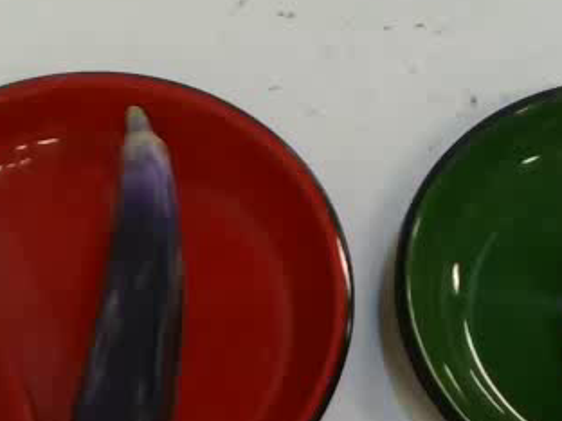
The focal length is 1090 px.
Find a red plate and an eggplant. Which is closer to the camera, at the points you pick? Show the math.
Red plate: at (8, 177), depth ≈ 53.4 cm
Eggplant: at (123, 409), depth ≈ 44.3 cm
Comparison: 44.3 < 53.4
Answer: eggplant
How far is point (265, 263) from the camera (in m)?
0.512
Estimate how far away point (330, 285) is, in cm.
47.7
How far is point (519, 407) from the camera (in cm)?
47.9
